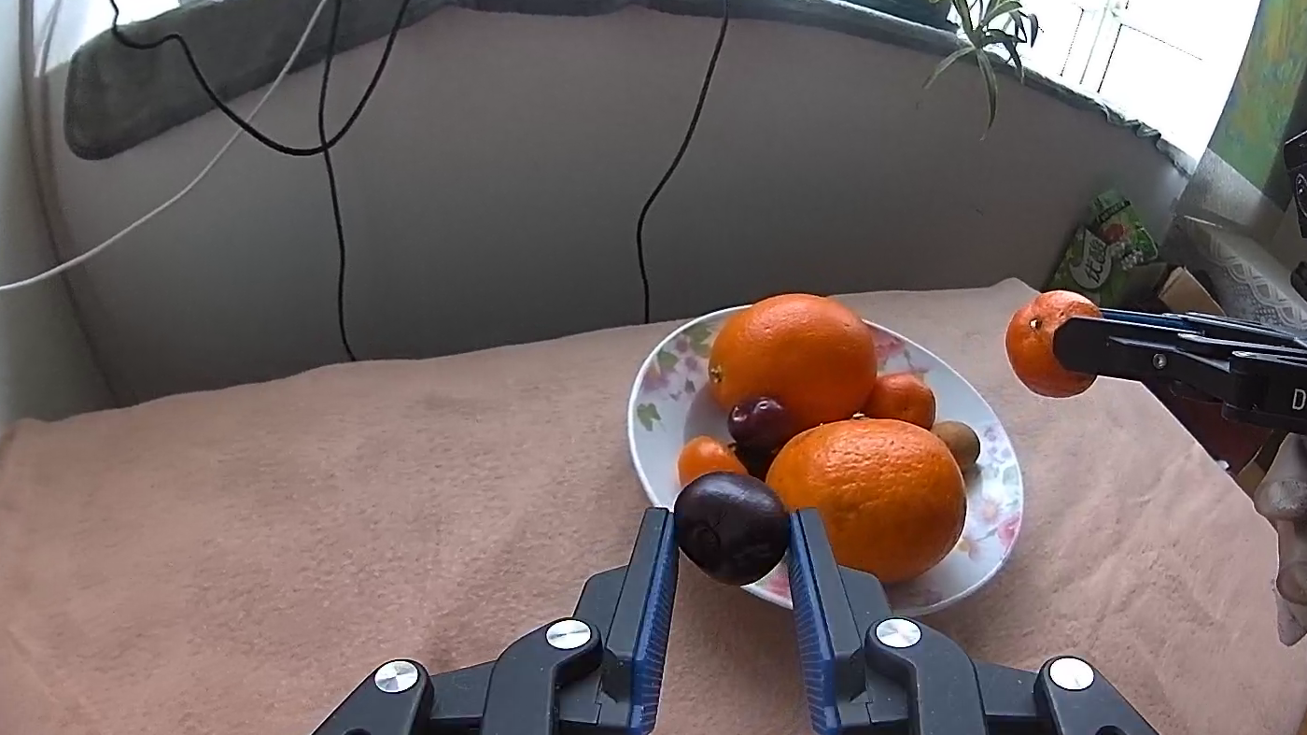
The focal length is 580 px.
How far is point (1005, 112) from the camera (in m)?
0.538
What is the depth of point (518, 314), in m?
0.431
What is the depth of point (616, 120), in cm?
37.1
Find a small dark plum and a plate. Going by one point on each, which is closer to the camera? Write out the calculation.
Small dark plum: pixel (731, 528), depth ≈ 11.3 cm
Plate: pixel (1002, 504), depth ≈ 23.0 cm
Depths: 11.3 < 23.0
Answer: small dark plum
